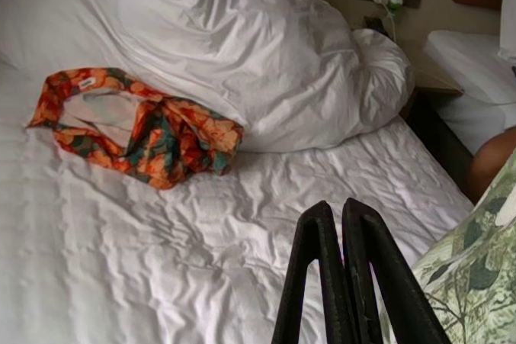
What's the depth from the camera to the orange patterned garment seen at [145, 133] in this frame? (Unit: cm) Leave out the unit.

101.5

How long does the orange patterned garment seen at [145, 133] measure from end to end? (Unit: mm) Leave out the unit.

452

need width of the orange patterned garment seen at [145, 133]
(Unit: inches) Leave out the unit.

7.6

